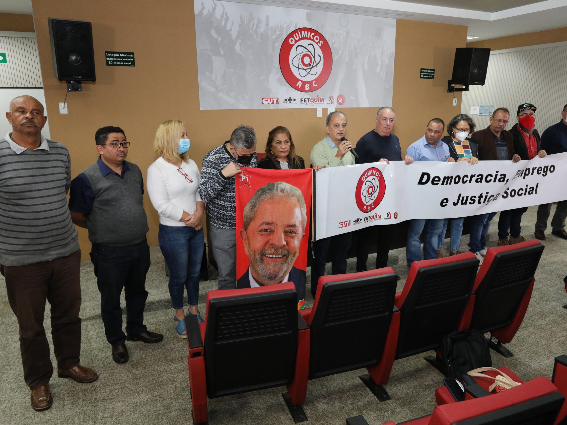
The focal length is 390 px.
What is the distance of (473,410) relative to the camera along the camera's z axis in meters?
1.15

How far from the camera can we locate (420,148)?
397cm

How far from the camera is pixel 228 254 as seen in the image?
3.02 metres

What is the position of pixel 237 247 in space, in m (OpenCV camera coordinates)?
(-0.36, 0.27, 3.00)

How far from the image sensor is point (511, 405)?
1184mm

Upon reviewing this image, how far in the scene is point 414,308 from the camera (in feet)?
7.24

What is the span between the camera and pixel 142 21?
188 inches

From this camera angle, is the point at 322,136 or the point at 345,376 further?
the point at 322,136

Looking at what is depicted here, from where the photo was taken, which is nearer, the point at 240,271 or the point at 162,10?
the point at 240,271

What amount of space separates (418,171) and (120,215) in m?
2.77

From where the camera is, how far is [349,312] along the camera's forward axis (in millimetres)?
2051

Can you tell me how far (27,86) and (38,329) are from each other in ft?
16.7

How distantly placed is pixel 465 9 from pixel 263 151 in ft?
13.5

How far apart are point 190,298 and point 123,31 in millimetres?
3480

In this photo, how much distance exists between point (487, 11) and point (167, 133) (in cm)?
635

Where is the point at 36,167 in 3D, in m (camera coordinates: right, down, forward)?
(-1.39, -0.25, 2.19)

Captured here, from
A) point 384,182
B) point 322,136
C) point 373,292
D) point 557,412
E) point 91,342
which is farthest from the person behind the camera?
point 322,136

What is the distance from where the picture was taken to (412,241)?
162 inches

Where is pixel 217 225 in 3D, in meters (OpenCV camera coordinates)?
(-0.51, 0.10, 2.96)

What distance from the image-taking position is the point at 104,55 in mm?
4676

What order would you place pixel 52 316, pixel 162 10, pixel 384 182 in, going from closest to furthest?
pixel 52 316
pixel 384 182
pixel 162 10

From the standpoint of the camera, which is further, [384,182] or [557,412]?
[384,182]

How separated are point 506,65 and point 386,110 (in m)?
6.03
